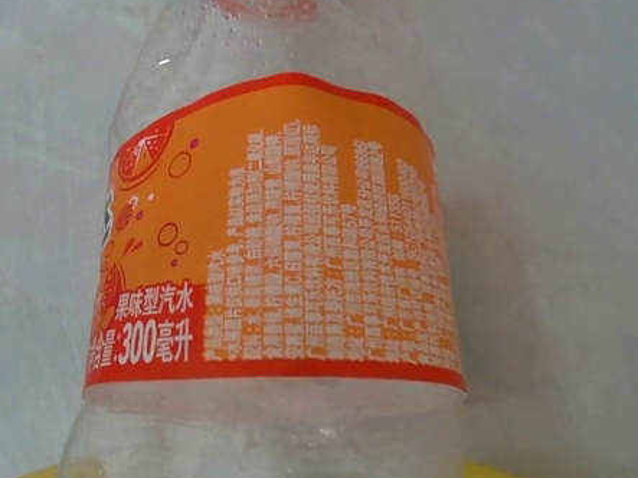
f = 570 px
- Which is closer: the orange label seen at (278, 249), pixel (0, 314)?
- The orange label seen at (278, 249) is closer to the camera.
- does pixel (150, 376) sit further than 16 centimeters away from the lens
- no
